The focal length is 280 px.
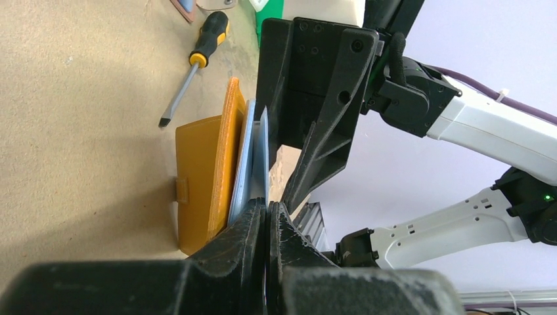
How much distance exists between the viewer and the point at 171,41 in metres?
0.28

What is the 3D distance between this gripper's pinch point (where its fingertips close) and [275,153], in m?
0.08

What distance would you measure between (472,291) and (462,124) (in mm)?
656

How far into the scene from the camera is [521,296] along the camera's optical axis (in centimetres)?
67.7

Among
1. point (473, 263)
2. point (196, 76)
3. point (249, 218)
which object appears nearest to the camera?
point (249, 218)

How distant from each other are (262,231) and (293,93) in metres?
0.13

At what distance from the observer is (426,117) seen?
0.28 meters

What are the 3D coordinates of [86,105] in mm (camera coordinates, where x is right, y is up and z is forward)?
(-126, 35, 179)

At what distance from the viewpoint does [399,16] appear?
24.7cm

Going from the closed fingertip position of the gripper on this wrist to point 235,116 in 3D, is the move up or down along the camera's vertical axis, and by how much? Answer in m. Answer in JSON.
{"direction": "up", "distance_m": 0.043}

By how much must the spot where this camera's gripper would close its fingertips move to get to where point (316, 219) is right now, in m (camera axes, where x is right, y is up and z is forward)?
(0.095, -0.131, 0.588)

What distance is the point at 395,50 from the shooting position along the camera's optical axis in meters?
0.26

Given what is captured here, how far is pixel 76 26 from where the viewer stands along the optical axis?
183 mm

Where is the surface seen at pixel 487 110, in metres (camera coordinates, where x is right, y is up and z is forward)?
(0.202, 0.049, 0.276)

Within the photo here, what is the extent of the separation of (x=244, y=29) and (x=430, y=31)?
44.5 centimetres

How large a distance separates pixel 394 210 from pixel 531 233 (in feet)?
1.31

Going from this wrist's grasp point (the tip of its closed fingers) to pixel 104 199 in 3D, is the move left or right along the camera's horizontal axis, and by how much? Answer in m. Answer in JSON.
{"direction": "left", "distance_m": 0.107}

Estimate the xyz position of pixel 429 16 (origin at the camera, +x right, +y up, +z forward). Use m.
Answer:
(0.340, 0.333, 0.647)

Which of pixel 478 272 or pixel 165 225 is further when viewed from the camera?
pixel 478 272

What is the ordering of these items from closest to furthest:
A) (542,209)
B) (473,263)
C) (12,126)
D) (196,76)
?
(12,126) → (196,76) → (542,209) → (473,263)

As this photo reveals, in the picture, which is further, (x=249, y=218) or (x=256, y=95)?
(x=256, y=95)

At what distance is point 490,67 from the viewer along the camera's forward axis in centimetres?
62.7

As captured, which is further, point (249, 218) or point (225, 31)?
point (225, 31)

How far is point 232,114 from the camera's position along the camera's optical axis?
11.9 cm

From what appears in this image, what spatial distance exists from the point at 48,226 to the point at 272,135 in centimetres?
14.1

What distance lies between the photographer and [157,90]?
0.811ft

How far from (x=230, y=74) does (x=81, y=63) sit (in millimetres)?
237
